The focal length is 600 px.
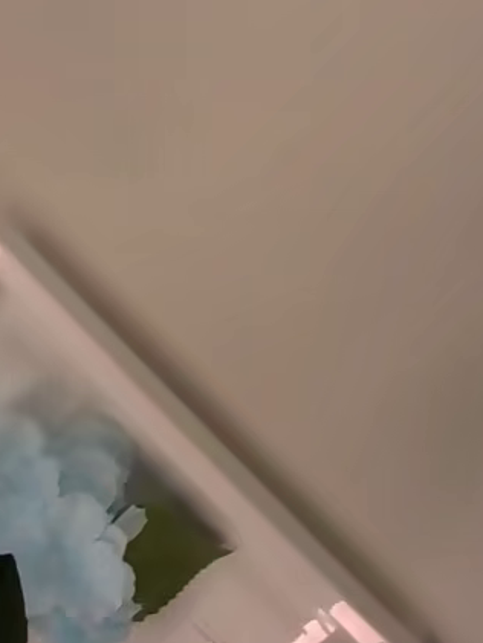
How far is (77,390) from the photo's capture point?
31.4 cm

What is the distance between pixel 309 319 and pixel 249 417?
6.0 centimetres

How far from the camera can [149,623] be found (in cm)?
32.6

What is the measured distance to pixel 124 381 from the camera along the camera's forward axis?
0.31 meters

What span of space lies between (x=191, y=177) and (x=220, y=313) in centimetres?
7.2

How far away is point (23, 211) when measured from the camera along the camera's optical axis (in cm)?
30.8

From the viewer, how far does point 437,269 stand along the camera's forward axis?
1.015 ft

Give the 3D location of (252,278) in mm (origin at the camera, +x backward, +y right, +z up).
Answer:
(-311, 6, 23)

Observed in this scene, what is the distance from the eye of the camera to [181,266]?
12.23 inches

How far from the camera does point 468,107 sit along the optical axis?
11.80 inches

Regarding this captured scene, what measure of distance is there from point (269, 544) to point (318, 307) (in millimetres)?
126

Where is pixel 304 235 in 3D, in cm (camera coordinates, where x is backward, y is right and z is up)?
(-30.8, 3.3, 4.5)

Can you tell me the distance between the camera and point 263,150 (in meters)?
0.30

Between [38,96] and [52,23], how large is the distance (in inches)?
1.49

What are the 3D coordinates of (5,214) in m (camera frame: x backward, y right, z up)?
(-0.309, -0.120, 0.055)

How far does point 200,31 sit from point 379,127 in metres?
0.10

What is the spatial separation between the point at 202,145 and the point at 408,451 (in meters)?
0.19

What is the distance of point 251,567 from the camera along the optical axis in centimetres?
32.3
